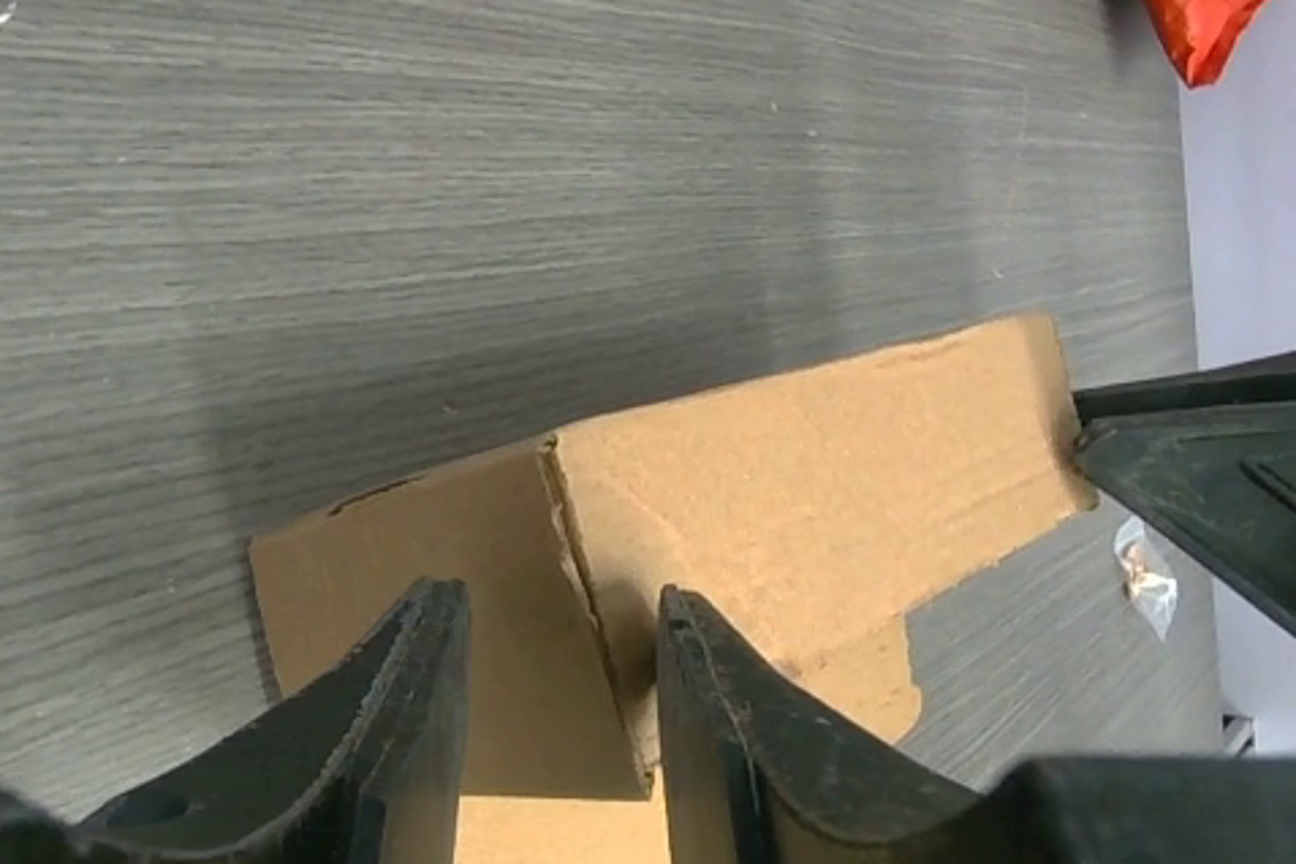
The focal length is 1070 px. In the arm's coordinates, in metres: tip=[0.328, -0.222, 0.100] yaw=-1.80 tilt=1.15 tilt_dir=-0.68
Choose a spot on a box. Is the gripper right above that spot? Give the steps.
Box: pixel (832, 495)
Where the gripper would land: (560, 606)
Error right in the image ~ 0.058 m
Error up in the image ~ 0.018 m
Image right, in the arm's axes = (cos(yaw), sin(yaw)) = (cos(-1.80), sin(-1.80)) = (-0.227, -0.974)
Image up, in the arm's axes = (-sin(yaw), cos(yaw)) = (0.974, -0.227)
Move = error right * image right + error up * image up = 0.058 * (-0.227, -0.974) + 0.018 * (0.974, -0.227) = (0.004, -0.061) m
New position = tip + move = (0.328, -0.222) + (0.004, -0.061) = (0.332, -0.283) m
Distance to move = sqrt(0.004**2 + (-0.061)**2) = 0.061 m
Lined up (within 0.02 m)? 0.061 >= 0.02, so no
